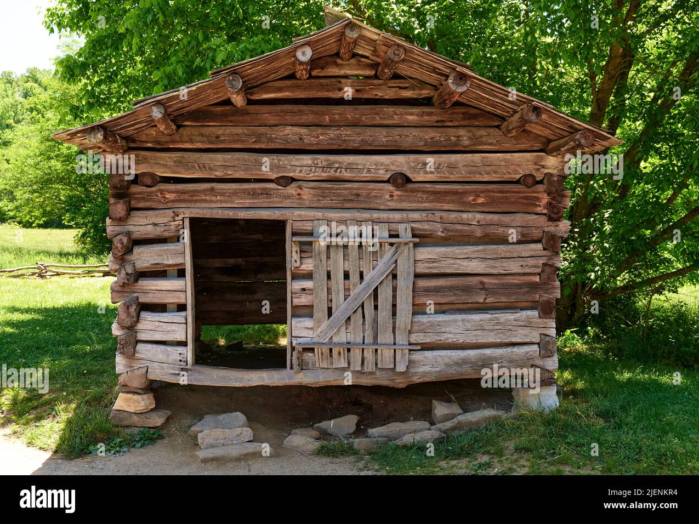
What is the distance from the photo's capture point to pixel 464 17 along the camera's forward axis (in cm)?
1169

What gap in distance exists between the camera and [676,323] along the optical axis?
11.4 m

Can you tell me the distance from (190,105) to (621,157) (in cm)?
738

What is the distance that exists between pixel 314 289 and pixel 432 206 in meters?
1.79

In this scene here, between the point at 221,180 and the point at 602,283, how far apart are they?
6883 mm

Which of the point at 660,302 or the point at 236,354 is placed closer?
the point at 236,354

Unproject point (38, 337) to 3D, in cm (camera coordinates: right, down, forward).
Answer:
(-581, 141, 1103)

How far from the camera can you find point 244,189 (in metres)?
7.19

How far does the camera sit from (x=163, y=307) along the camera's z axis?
7.73 meters

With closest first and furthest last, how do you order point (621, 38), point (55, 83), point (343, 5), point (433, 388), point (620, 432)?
point (620, 432)
point (433, 388)
point (621, 38)
point (343, 5)
point (55, 83)

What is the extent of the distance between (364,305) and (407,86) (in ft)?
8.96

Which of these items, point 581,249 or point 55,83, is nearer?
point 581,249

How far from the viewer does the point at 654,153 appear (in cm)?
1022

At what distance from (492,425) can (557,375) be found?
254cm

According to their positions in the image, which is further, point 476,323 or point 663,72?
point 663,72

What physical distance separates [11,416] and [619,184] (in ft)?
34.7

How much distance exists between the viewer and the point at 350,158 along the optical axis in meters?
7.26

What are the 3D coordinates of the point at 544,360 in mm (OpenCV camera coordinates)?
(2489, 1259, 7558)

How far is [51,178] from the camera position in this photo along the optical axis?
83.6ft

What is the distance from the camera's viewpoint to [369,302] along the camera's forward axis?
7.21m

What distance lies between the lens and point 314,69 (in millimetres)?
7132

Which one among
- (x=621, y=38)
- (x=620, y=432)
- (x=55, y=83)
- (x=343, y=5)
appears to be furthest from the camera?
(x=55, y=83)

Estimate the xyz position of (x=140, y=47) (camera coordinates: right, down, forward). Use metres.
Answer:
(-4.16, -4.26, 11.75)
